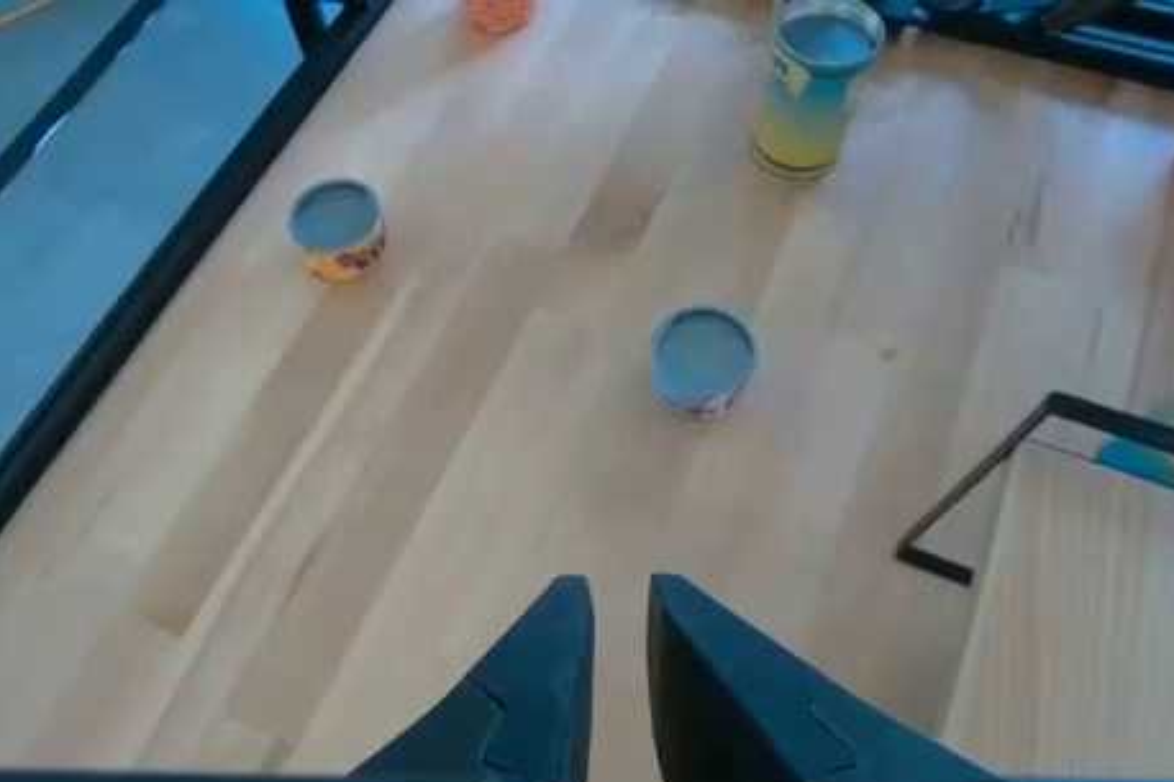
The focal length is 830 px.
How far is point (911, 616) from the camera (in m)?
0.47
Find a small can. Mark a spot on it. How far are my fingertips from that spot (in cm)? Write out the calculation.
Where the fingertips would meet: pixel (612, 615), depth ~ 11.0 cm
Small can: pixel (337, 226), depth ~ 56.9 cm
Forward = object depth - fingertip depth = 56.9 - 11.0 = 45.9 cm
Right of the fingertips ~ -14.6 cm
Down from the fingertips ~ -18.6 cm
Straight-line distance = sqrt(forward**2 + right**2 + down**2) = sqrt(45.9**2 + (-14.6)**2 + (-18.6)**2) = 51.6 cm
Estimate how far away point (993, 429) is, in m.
0.52
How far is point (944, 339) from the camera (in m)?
0.55
